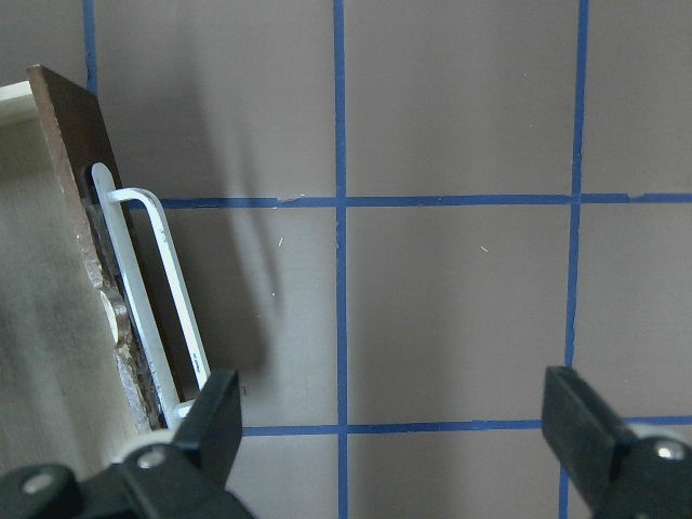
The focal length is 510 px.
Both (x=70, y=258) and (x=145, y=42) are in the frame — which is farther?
(x=145, y=42)

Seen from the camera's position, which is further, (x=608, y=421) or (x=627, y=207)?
(x=627, y=207)

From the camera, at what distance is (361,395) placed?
20.62 inches

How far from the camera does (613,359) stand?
1.731 feet

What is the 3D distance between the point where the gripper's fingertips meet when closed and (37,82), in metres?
0.293

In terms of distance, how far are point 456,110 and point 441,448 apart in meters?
0.346

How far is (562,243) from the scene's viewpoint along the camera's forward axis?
512 millimetres

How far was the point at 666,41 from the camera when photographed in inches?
19.40

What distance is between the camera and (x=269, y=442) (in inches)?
20.72

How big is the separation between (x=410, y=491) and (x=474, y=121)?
1.274 feet

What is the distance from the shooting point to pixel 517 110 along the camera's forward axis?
1.628 feet

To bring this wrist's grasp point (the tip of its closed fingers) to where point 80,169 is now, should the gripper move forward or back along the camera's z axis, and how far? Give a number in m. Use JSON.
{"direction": "forward", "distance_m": 0.167}

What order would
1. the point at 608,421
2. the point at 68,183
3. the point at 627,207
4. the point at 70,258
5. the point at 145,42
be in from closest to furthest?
the point at 608,421 < the point at 68,183 < the point at 70,258 < the point at 145,42 < the point at 627,207

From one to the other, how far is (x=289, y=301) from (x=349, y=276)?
66mm

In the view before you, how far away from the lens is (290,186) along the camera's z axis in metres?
0.498

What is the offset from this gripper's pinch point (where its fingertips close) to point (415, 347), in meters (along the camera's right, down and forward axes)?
(0.051, 0.054, 0.361)

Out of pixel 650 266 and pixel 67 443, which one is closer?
pixel 67 443

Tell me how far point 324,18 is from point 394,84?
0.090m

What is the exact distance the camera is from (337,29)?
483 millimetres

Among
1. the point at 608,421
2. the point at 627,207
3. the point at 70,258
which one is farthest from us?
the point at 627,207

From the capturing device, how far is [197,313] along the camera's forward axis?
1.670ft

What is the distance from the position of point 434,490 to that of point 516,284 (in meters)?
0.235

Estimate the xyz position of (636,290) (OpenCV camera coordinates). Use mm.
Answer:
(290, 34, 520)

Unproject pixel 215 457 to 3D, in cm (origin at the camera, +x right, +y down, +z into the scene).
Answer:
(-3.3, 4.7, 12.0)

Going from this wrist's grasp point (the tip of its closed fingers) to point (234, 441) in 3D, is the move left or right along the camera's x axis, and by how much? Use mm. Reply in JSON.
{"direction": "left", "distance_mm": 44}

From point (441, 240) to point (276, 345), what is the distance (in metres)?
0.198

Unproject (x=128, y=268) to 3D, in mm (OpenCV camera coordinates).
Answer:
(-154, 8, 344)
